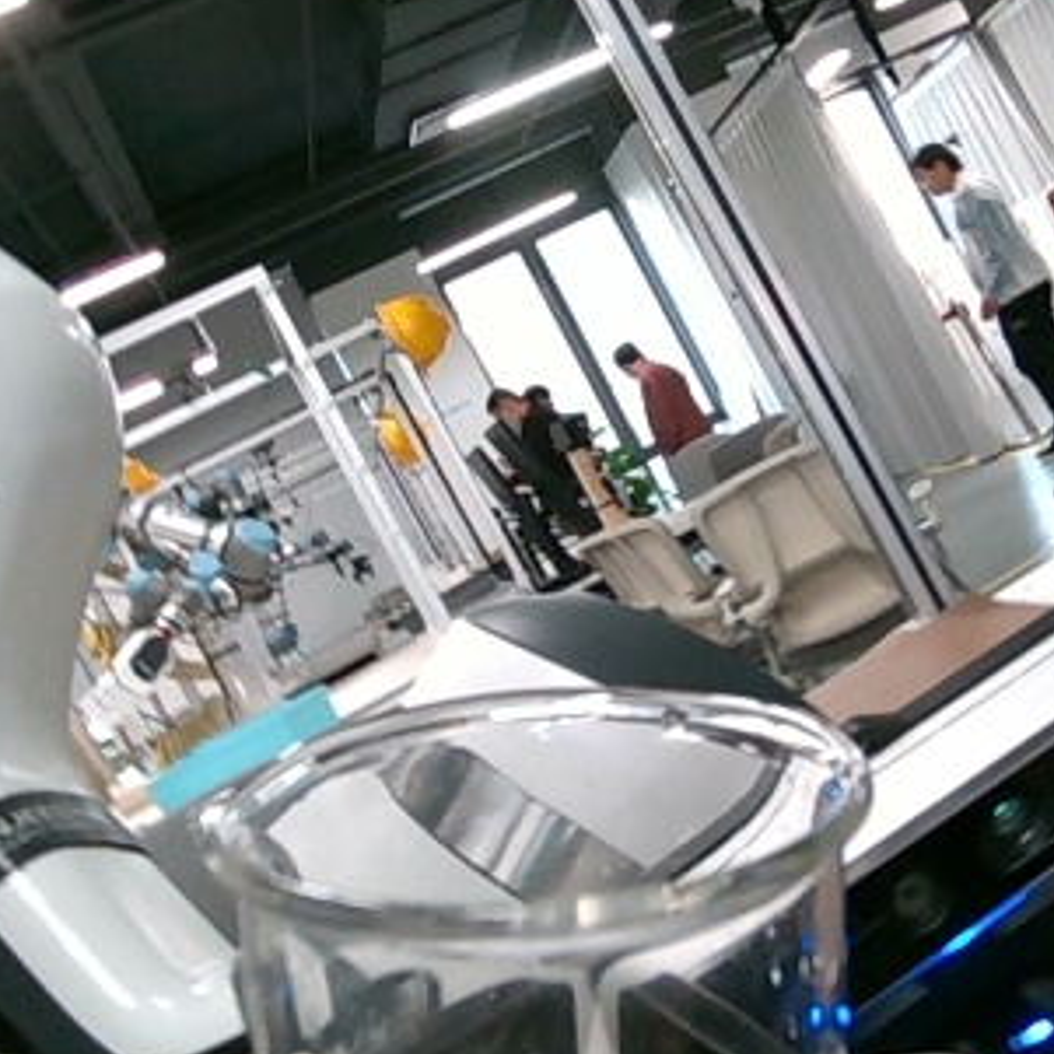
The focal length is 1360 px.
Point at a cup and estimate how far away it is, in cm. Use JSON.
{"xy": [544, 919], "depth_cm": 9.2}
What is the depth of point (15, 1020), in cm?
36.7
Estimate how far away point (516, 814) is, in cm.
11.9
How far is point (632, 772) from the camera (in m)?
0.121
